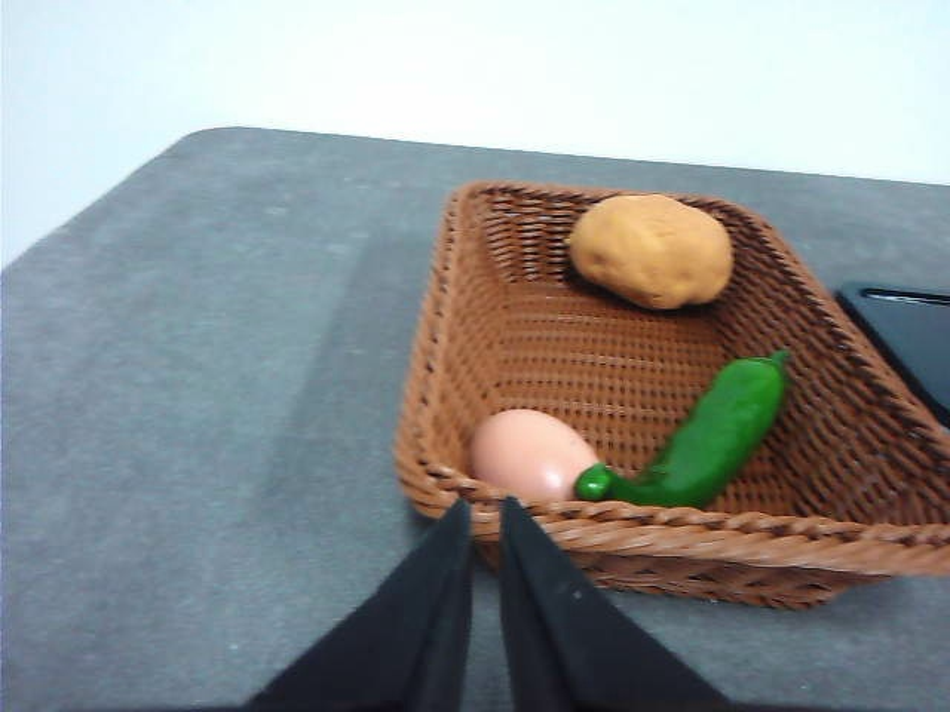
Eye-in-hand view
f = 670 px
Operator: How much distance separates the camera from the egg?
A) 0.245 m
B) 0.114 m
C) 0.053 m
Robot: A
Operator: Looking at the picture, what's the actual width of the orange rounded fruit?
A) 0.018 m
B) 0.116 m
C) 0.063 m
D) 0.034 m
Robot: C
Operator: Which of the green pepper or the orange rounded fruit is the shorter distance from the camera?
A) the green pepper
B) the orange rounded fruit
Robot: A
